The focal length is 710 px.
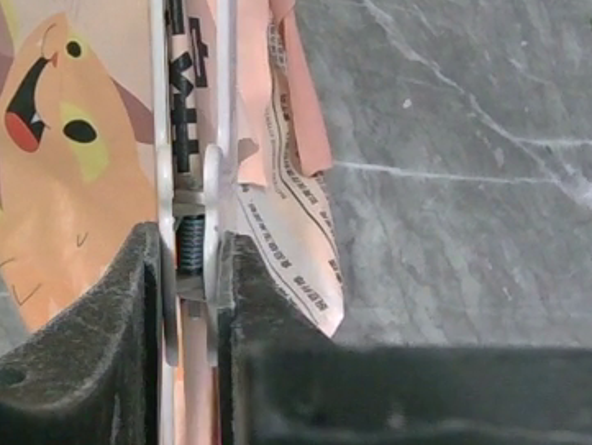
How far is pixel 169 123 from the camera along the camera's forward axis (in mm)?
156

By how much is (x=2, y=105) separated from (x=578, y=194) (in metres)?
0.28

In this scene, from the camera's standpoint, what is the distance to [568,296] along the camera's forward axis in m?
0.37

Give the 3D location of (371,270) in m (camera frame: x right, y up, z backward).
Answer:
(0.034, -0.022, -0.340)

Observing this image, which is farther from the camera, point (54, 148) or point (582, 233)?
point (582, 233)

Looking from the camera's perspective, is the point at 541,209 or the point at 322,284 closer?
the point at 322,284

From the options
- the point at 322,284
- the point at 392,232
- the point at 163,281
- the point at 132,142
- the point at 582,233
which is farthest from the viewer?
the point at 582,233

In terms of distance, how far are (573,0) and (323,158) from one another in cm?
20.1

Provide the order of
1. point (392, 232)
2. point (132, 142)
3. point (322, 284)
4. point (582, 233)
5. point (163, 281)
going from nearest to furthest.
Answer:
point (163, 281), point (132, 142), point (322, 284), point (392, 232), point (582, 233)

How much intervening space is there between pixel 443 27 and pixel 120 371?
0.32 meters

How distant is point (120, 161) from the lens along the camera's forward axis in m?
0.21

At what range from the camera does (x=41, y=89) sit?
0.704 ft

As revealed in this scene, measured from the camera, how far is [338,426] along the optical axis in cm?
3.6

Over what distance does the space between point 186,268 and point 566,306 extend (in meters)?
0.27

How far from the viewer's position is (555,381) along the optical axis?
3.6 centimetres

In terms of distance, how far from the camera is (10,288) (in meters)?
0.23

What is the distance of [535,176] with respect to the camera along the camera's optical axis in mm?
370

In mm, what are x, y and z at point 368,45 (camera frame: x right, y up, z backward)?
(35, 87, -347)

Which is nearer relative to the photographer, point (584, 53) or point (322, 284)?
point (322, 284)

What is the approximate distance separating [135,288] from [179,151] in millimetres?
51

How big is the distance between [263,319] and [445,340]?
10.35 inches

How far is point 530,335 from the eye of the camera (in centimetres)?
36.3

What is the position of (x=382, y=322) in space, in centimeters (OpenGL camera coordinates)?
(3.9, -4.6, -34.0)
